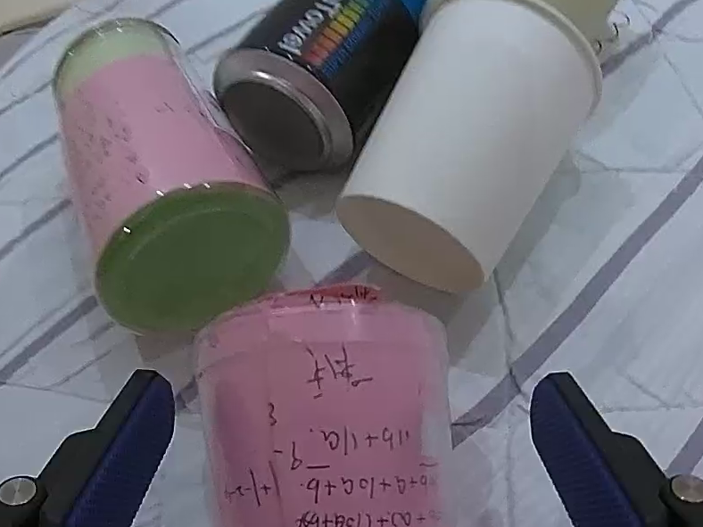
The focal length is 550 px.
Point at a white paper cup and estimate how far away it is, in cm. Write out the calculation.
Pixel: (500, 82)
Opposite edges: (394, 90), (544, 184)
Span in pixels = √((544 − 394)² + (184 − 90)²) = 177 px
True span ≈ 5.6 cm
Distance from the camera = focal length × true span ÷ span in pixels = 550 × 5.6 ÷ 177 = 17.4 cm
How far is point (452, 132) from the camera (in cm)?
15.5
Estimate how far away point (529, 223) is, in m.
0.193
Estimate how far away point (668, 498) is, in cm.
6.9
